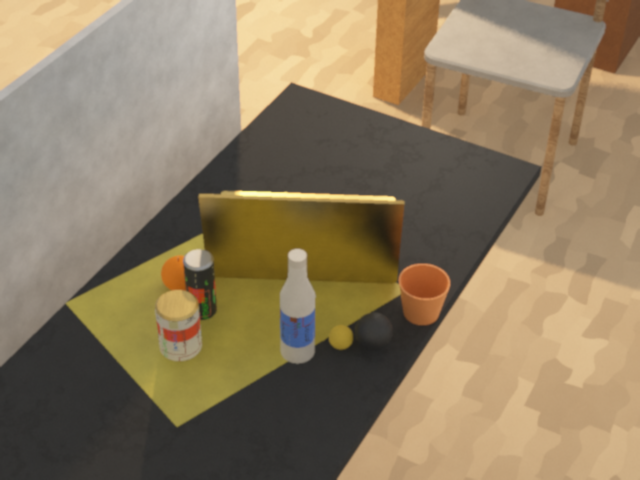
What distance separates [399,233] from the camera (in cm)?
204.7

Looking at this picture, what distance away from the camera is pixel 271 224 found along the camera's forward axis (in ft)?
6.699

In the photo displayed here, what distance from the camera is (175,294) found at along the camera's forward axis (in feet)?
6.495

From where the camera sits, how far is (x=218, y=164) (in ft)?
7.939

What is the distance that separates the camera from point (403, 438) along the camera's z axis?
9.317 ft

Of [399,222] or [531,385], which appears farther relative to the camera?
[531,385]

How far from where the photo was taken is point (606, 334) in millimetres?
3106

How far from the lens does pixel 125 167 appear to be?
7.961ft

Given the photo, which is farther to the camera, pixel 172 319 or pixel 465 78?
pixel 465 78

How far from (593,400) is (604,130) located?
3.825 ft

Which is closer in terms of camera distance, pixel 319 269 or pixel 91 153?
pixel 319 269

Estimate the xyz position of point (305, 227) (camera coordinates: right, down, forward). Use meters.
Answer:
(-0.026, -0.022, 2.044)

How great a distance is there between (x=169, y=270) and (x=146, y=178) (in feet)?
1.544

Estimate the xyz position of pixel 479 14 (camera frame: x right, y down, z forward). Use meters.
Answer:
(0.475, -0.672, 3.432)

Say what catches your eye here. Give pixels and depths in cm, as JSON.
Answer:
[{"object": "bottle", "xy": [297, 311], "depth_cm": 192.5}, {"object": "laptop", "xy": [307, 225], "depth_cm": 204.0}]

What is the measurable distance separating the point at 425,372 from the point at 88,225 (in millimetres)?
1046

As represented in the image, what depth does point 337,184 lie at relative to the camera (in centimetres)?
237.6

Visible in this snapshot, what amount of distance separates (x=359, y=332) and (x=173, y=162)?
79.1 centimetres
